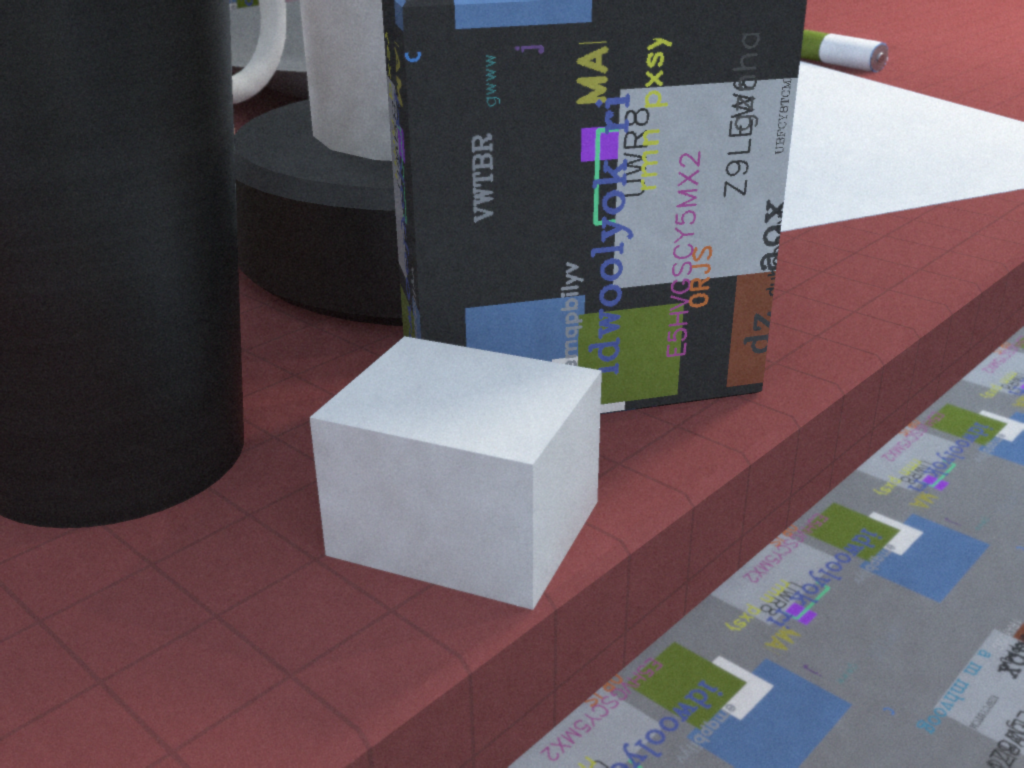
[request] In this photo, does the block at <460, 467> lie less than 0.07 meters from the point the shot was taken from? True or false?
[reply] False
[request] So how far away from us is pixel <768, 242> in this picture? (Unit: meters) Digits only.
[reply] 0.207
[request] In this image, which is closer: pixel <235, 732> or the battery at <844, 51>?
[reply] pixel <235, 732>
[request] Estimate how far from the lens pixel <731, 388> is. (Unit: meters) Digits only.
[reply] 0.222
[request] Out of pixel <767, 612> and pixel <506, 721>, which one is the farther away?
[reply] pixel <767, 612>
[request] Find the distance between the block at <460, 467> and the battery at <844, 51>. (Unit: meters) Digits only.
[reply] 0.447
